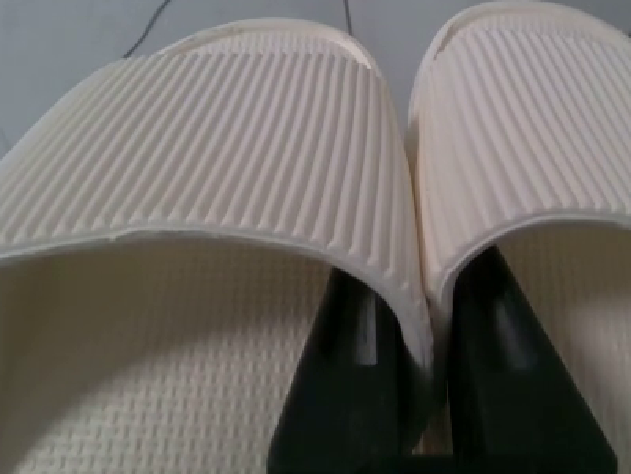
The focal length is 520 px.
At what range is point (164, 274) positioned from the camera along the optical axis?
5.57 inches

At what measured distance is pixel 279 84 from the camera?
0.132 metres

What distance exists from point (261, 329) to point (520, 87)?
0.290 ft

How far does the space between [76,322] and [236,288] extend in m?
0.039

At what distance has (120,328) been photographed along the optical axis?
13.5 centimetres

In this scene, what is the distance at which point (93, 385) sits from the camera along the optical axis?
126 mm

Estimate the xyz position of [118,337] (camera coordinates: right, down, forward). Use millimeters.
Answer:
(-48, 25, 134)

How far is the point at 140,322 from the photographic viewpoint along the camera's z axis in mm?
136

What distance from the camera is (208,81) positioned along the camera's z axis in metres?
0.133

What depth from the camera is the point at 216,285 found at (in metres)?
0.139

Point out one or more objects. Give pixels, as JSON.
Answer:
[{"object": "white slippers", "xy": [238, 158]}]

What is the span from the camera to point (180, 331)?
133 millimetres

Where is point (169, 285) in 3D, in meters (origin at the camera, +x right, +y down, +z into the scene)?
(-0.038, 0.013, 0.141)
